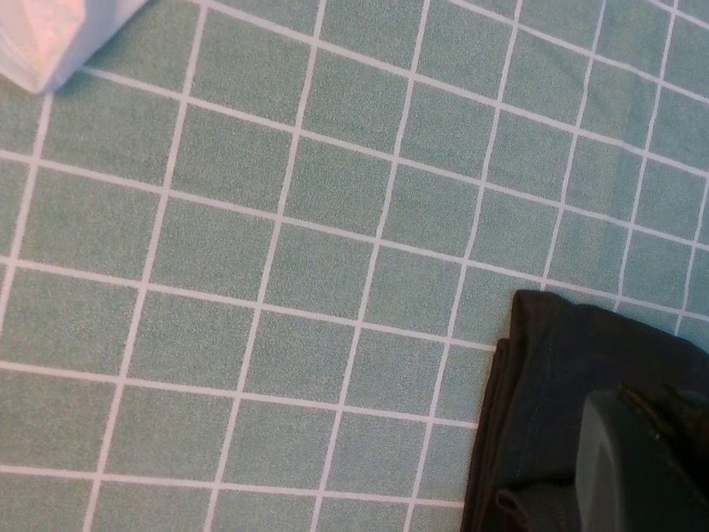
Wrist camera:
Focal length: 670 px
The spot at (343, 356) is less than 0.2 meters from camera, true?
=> No
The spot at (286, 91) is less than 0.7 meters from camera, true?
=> Yes
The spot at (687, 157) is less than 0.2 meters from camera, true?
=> No
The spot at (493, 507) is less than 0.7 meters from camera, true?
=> Yes
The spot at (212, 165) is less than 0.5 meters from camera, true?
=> Yes
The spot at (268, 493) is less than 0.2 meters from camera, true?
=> No
